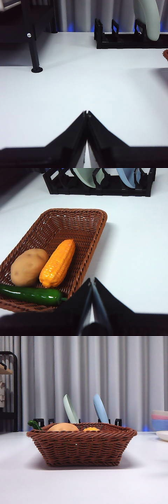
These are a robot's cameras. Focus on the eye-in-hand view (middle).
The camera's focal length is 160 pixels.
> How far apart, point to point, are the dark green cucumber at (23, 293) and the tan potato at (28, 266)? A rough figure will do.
approximately 2 in
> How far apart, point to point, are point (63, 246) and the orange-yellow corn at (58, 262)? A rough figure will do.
approximately 2 in
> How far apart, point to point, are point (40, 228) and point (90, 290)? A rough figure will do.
approximately 15 in
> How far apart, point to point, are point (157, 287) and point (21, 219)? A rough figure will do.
approximately 20 in
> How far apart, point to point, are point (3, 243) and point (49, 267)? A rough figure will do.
approximately 11 in
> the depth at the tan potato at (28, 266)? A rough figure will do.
approximately 13 in
